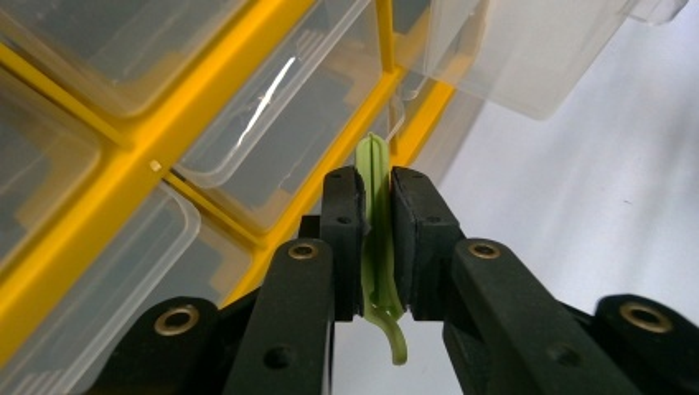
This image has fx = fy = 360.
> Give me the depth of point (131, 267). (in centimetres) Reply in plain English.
Point (131, 267) has a depth from the camera of 10.4 cm.
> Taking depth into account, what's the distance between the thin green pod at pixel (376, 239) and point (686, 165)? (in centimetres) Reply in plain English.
The vector from the thin green pod at pixel (376, 239) to point (686, 165) has a length of 31.9 cm.
